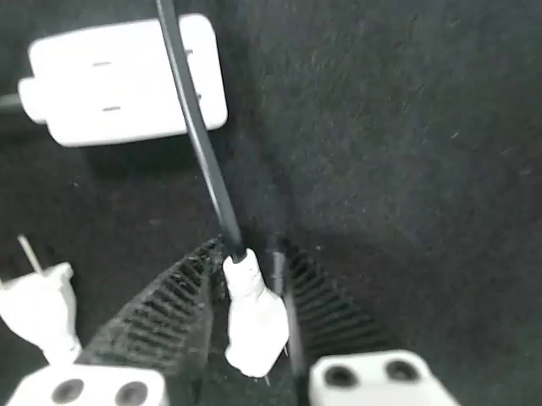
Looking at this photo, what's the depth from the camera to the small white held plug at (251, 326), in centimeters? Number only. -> 11.6
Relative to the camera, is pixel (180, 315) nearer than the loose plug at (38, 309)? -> Yes.
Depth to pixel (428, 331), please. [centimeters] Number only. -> 13.2
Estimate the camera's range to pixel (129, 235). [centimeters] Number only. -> 12.7
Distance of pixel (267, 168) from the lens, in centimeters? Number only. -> 12.4
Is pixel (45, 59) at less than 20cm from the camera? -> Yes.
